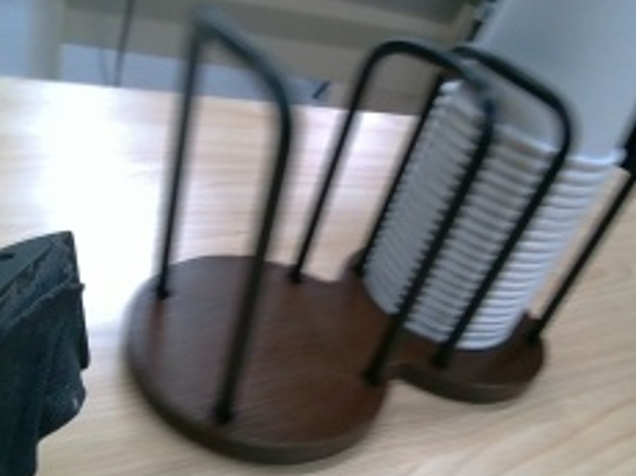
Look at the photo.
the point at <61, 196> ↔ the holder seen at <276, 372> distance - 0.155 m
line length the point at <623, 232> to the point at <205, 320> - 0.398 m
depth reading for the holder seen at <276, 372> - 0.223 m
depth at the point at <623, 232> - 0.497 m
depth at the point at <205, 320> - 0.236 m
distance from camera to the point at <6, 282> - 0.071 m
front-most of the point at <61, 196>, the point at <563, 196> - The point at <563, 196>
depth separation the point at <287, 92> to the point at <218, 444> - 0.051 m
